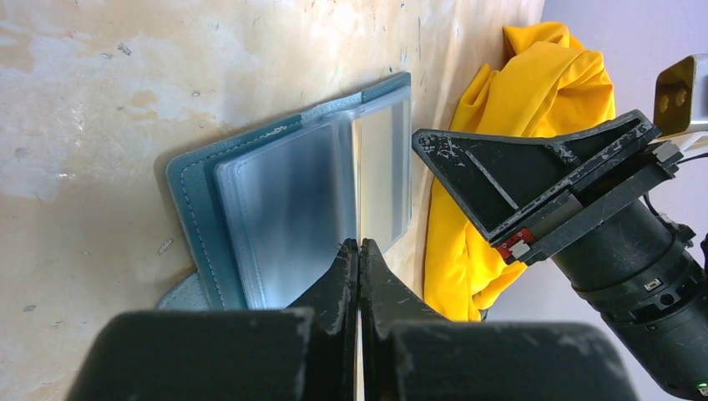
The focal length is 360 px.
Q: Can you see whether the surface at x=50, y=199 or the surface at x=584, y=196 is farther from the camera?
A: the surface at x=584, y=196
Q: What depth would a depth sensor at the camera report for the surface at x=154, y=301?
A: 11.5 centimetres
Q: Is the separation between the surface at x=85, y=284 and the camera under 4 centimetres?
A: no
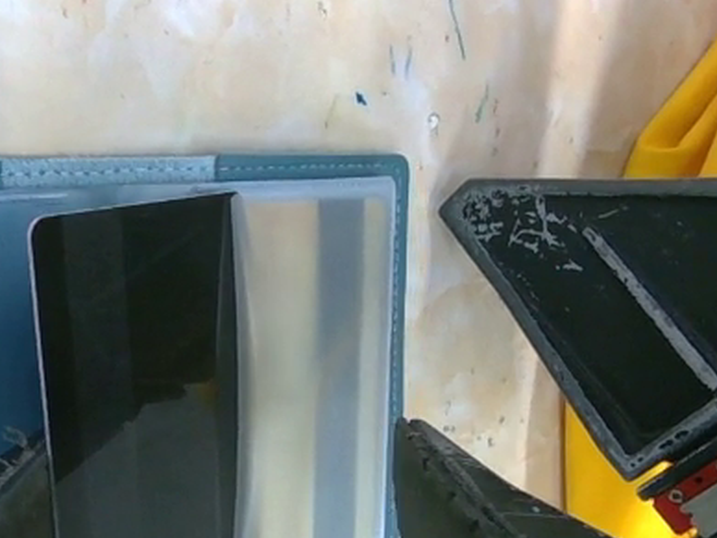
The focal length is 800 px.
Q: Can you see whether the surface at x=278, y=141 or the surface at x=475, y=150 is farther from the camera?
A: the surface at x=475, y=150
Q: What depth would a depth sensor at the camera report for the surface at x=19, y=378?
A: 13.8 centimetres
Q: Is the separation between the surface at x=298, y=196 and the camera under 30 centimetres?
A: yes
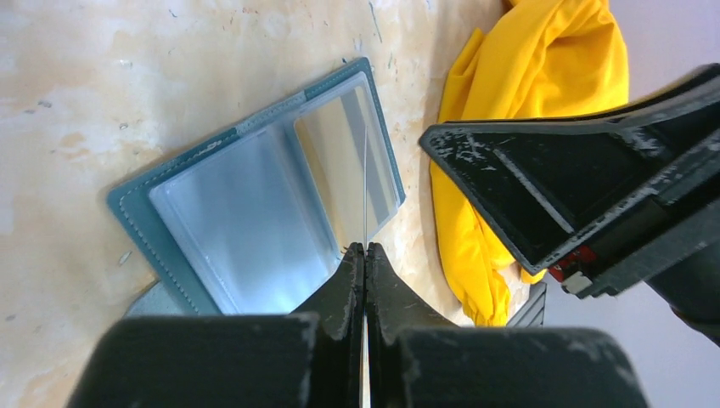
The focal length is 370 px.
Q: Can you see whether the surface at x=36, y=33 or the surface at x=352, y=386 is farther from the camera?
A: the surface at x=36, y=33
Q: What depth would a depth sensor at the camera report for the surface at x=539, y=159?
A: 15.5 centimetres
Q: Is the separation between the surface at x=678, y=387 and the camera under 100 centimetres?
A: yes
